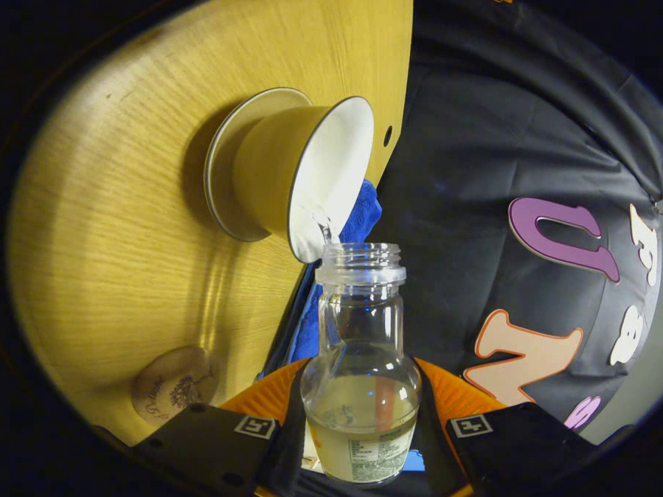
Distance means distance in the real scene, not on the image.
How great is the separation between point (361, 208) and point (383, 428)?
0.361m

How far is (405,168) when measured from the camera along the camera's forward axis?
1.816 feet

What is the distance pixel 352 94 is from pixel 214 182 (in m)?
0.274

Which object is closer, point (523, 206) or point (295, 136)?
point (295, 136)

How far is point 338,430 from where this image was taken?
75 mm

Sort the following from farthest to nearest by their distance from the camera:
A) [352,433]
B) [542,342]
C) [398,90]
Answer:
1. [398,90]
2. [542,342]
3. [352,433]

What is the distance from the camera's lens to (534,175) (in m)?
0.398

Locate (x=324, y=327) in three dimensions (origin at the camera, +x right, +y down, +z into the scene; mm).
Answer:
(-4, 40, 101)

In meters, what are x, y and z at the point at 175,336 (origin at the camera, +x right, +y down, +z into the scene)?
(-0.122, 0.072, 0.137)

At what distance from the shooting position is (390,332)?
0.095 m

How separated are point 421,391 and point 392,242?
0.456m

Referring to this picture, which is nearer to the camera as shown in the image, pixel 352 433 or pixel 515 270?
pixel 352 433

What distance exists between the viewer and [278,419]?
7.0cm

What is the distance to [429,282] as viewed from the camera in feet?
1.506

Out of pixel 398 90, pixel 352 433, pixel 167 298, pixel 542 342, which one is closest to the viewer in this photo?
pixel 352 433

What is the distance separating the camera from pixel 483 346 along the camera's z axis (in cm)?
36.5

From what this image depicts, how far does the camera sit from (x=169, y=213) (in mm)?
109

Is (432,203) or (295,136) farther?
(432,203)

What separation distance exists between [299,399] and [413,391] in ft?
0.177

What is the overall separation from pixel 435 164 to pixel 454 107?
199mm

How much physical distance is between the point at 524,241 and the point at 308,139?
1.598 ft

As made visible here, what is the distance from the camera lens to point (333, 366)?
0.306 ft

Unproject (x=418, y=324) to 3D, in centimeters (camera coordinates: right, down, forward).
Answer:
(17.8, 18.2, 43.9)
